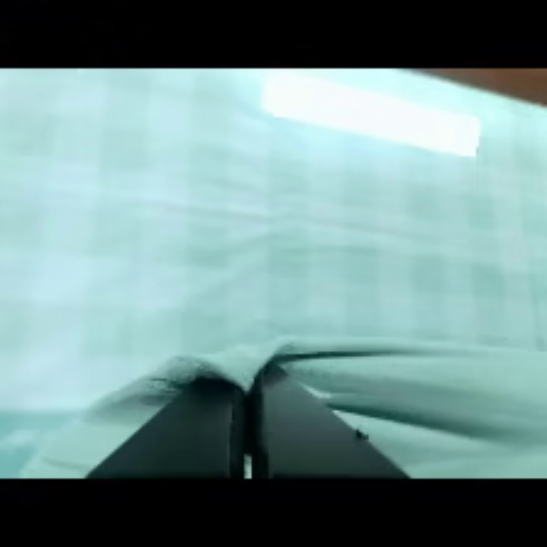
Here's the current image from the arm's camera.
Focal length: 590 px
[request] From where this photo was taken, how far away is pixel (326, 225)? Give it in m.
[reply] 0.518 m
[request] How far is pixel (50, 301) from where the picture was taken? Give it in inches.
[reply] 16.4 in
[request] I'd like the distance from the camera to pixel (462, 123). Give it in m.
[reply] 0.607 m
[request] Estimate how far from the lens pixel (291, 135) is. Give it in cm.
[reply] 53.4 cm
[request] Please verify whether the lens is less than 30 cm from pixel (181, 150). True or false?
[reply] false
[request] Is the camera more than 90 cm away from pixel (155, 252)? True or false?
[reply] false
